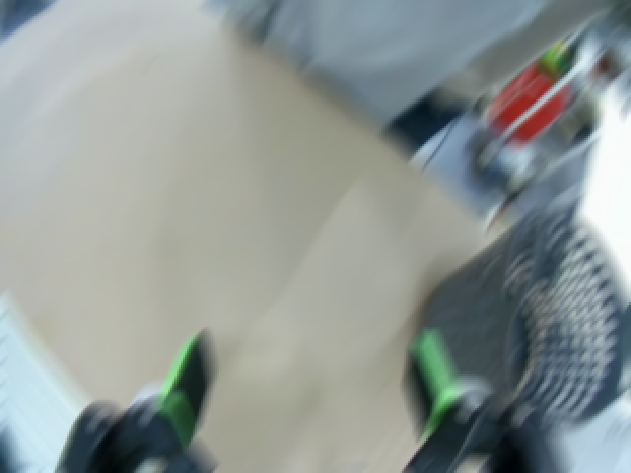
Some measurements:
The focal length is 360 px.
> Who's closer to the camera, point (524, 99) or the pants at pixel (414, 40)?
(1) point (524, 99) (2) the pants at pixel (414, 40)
2
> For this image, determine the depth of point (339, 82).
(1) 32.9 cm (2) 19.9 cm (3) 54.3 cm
3
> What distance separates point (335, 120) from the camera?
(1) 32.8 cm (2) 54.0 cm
2
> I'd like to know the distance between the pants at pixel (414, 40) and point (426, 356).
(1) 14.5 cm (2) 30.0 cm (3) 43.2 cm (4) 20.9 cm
3
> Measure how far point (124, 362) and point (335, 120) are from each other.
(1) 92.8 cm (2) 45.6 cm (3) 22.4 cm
2
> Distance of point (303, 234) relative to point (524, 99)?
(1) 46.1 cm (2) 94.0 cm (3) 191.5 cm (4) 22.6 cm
3
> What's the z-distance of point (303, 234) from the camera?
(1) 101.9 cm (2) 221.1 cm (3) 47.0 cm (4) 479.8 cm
3
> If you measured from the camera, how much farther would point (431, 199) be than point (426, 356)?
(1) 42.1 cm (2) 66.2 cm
1
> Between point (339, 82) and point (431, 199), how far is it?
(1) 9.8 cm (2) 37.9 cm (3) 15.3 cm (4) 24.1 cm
4
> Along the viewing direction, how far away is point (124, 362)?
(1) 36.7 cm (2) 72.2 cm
1
